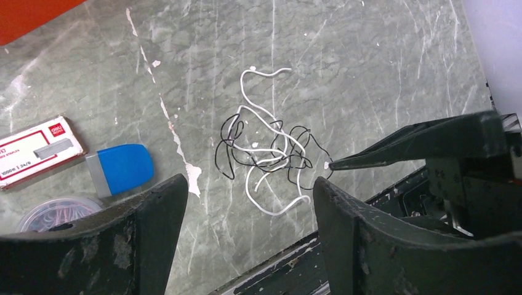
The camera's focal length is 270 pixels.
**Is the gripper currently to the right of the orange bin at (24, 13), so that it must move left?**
yes

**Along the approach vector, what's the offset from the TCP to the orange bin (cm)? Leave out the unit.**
14.8

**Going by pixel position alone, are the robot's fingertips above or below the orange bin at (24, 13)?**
below

